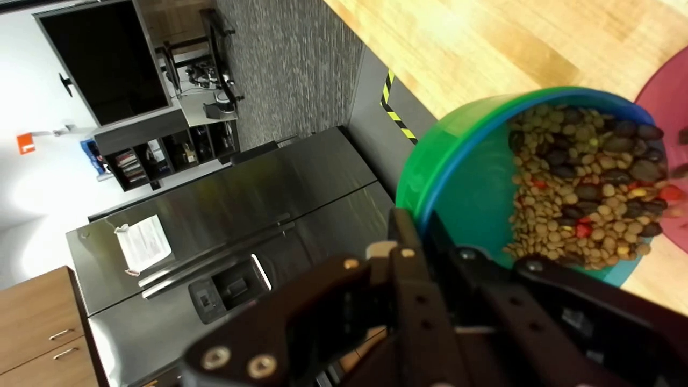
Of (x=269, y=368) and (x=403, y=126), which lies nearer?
(x=269, y=368)

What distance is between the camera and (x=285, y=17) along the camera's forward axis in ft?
9.295

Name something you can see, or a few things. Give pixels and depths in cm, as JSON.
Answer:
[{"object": "bowl", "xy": [457, 156], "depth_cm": 14.7}]

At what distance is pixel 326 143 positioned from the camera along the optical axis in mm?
2627

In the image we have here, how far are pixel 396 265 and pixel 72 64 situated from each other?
4.529 m

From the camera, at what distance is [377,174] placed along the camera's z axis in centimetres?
264.1

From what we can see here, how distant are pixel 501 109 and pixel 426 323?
96 mm

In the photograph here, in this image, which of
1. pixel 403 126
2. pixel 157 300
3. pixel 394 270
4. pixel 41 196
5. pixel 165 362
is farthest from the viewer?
pixel 41 196

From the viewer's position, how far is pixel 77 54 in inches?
143.01

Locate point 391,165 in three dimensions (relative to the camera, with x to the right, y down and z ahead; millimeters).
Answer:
(288, -174, 2449)

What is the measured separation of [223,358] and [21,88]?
4687 mm

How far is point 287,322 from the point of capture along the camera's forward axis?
0.306ft

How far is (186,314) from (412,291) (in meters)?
2.018

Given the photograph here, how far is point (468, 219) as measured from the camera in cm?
21.3

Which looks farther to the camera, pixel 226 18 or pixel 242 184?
pixel 226 18

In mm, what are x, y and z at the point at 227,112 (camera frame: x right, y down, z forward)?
(-1444, -998, 4873)

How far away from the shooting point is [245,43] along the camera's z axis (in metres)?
3.767

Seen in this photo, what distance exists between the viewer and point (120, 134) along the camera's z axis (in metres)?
4.367
